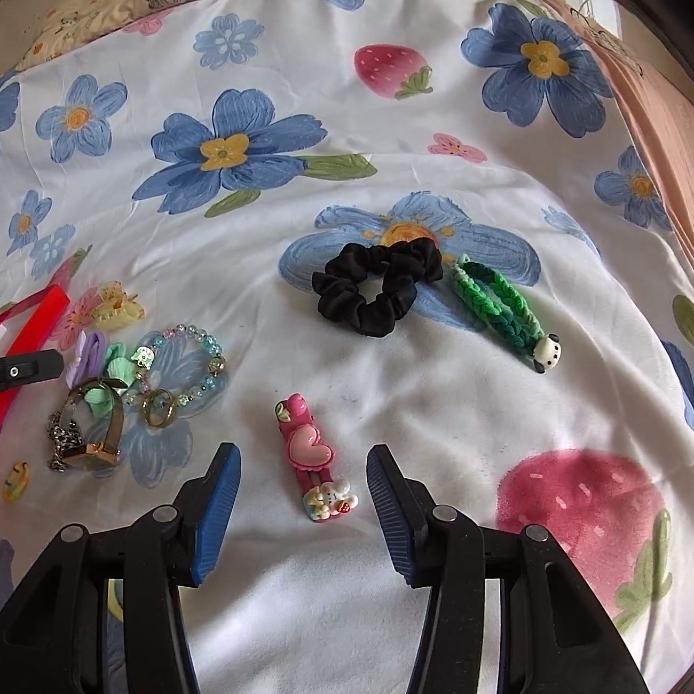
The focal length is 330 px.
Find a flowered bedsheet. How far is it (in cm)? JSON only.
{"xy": [200, 162], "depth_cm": 39.5}
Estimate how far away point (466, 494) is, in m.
0.12
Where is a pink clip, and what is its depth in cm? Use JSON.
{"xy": [327, 497], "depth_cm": 12.5}
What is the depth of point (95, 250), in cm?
33.1
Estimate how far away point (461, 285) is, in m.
0.17
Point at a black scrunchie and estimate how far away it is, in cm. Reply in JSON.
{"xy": [413, 261], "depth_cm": 16.4}
